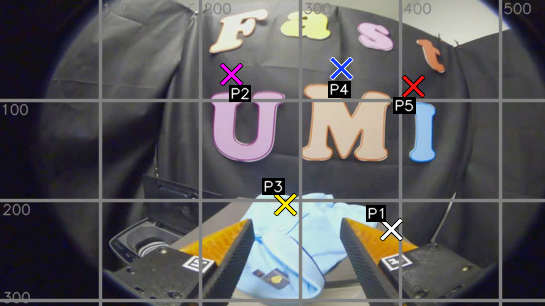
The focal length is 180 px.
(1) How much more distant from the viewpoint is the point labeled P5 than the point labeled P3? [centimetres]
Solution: Subtracting the depth of the point labeled P3 from that of the point labeled P5 gives 15.3 centimeters.
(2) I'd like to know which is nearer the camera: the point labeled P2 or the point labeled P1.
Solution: Between the point labeled P2 and the point labeled P1, the one that comes first in depth is the point labeled P1.
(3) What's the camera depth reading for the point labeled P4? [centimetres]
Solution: The camera sees the point labeled P4 at a depth of 55.7 centimeters.
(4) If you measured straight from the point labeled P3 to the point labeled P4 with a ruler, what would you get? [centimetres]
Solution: Between the point labeled P3 and the point labeled P4, the distance is 57.8 centimeters.
